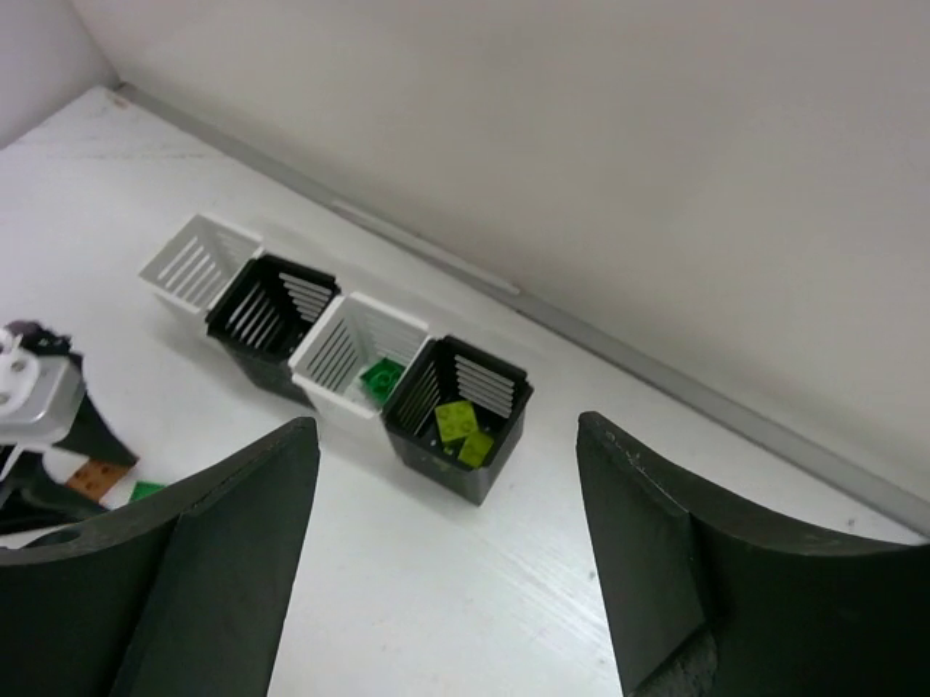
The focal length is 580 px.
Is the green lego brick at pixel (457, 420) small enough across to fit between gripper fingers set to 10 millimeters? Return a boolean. False
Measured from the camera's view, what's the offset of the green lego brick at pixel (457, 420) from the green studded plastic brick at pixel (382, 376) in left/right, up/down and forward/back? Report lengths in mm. 66 right; 36 down; 25 back
